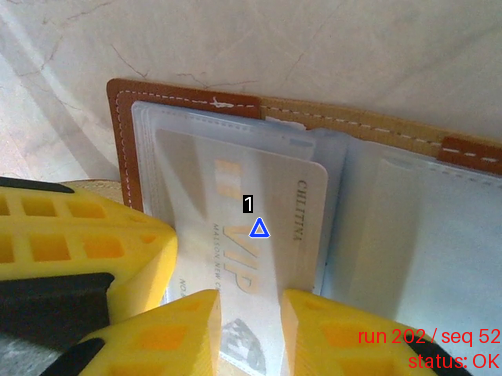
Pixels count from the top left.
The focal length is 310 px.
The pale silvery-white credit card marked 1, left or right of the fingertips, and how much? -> 0.002 m to the right.
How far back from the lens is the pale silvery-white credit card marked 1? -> Roughly 0.088 m.
